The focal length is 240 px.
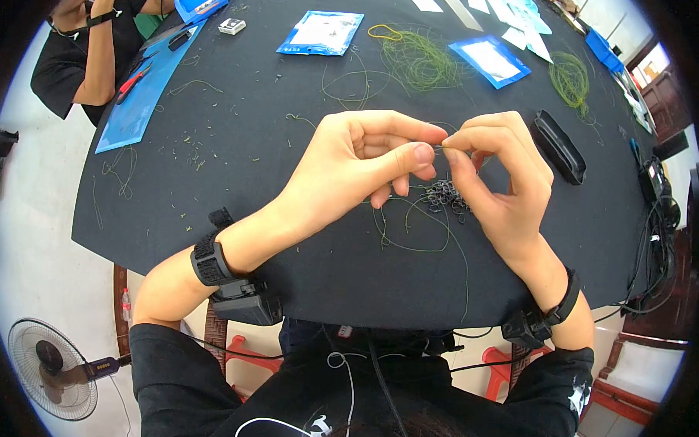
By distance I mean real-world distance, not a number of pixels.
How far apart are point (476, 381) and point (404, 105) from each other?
1154 millimetres

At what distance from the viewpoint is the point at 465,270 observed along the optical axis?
21.6cm

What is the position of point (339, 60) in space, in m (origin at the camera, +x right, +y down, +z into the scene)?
(-0.013, -0.212, 0.265)

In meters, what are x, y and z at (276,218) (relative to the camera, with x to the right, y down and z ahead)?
(-0.048, 0.000, 0.149)

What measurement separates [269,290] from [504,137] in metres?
0.237

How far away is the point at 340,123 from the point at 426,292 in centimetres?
17.2

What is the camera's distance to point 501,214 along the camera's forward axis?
0.452 ft

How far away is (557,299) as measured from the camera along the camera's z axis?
0.513ft

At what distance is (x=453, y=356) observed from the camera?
88.0 centimetres

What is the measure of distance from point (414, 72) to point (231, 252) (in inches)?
11.48

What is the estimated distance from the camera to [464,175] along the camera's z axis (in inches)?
5.54

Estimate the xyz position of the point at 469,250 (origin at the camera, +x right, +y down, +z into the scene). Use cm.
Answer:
(12.3, 3.2, 21.8)

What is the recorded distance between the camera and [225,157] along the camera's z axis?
24.8 centimetres

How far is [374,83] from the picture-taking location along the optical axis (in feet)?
0.836

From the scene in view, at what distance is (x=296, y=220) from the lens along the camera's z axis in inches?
5.81

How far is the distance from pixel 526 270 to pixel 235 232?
238 mm

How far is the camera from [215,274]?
15.5 cm
